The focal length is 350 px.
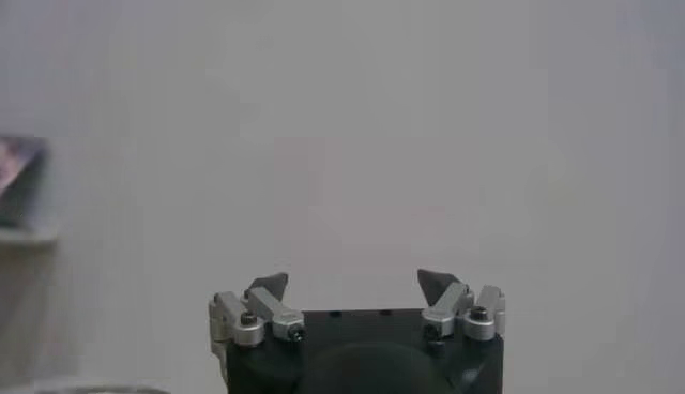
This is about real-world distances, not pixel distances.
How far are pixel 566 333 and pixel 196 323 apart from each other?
60.7 centimetres

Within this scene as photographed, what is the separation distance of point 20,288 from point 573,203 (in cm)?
117.4

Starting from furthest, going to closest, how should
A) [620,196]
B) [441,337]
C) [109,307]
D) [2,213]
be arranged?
[2,213], [109,307], [620,196], [441,337]

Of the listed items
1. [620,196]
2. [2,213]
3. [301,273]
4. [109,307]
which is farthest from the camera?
[2,213]

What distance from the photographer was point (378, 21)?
0.562 meters

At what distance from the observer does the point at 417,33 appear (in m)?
0.543

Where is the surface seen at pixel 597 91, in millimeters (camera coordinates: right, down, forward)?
(346, -152, 477)

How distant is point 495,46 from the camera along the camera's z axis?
1.700 ft

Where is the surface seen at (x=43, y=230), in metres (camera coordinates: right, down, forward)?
(-0.716, 0.065, 0.828)

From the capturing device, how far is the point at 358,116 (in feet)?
1.839

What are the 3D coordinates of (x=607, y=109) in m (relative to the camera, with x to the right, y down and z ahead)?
(0.355, -0.126, 0.472)

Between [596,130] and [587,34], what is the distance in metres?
0.136

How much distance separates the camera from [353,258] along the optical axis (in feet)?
1.791

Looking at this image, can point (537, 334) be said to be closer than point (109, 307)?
Yes

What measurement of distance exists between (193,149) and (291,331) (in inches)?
25.23

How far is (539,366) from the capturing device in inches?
18.74

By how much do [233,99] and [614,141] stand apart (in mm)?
619

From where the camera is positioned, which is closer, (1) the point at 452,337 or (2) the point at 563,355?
(1) the point at 452,337

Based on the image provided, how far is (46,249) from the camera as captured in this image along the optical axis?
2.700 ft

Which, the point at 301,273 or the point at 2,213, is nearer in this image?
the point at 301,273

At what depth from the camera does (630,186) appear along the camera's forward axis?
1.507ft

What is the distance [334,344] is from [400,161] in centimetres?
42.6

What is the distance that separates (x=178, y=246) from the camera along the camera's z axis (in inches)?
27.27
